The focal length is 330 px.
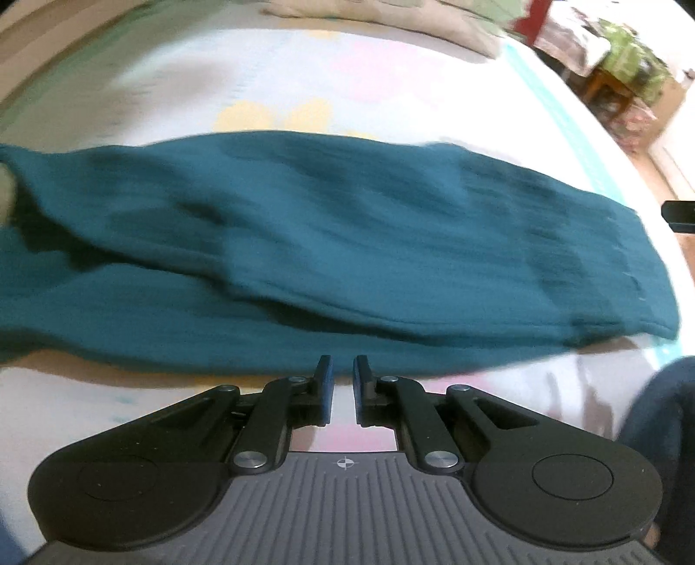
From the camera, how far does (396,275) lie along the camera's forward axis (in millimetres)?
238

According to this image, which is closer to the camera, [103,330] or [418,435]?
[418,435]

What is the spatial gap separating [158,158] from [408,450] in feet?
0.89

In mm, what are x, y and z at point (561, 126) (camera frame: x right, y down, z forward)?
(392, -312, 463)

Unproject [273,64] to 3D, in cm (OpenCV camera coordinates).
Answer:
(-12.1, -34.0, 38.9)

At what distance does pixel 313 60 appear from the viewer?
16.07 inches

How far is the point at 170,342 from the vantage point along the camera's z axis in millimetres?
179

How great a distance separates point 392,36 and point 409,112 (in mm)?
344

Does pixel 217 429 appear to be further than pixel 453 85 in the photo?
No

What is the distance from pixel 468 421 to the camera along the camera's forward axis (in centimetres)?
7.6

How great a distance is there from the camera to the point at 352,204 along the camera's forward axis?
25.7 centimetres

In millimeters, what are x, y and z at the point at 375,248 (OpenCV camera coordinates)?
(16, -33, 244)

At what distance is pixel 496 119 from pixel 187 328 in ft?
1.57

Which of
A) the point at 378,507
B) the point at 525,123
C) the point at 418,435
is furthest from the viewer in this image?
the point at 525,123

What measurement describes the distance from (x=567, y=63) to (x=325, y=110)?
5.442 feet

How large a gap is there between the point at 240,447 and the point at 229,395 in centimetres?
2.7

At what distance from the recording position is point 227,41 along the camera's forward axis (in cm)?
42.9

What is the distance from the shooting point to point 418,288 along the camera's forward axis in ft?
0.78

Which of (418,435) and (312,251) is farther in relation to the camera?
(312,251)

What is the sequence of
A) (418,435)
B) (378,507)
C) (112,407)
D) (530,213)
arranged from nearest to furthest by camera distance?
1. (378,507)
2. (418,435)
3. (112,407)
4. (530,213)

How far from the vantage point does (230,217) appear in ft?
0.73

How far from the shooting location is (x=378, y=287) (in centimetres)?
23.0

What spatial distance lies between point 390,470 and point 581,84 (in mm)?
2155
